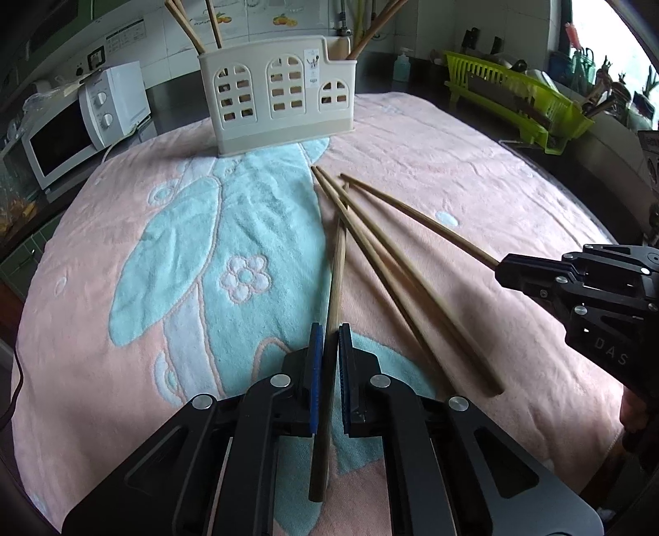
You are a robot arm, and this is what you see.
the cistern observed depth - not in this picture
the wooden chopstick at (336, 268) to the spot at pixel (345, 348) straight line - 72 millimeters
measured depth of the spot at pixel (304, 280) - 165 millimeters
pixel of the soap bottle - (401, 64)
the spot at pixel (406, 235)-the cream utensil holder at (280, 95) closer to camera - the spot at pixel (406, 235)
green dish rack (x, y) - (519, 95)
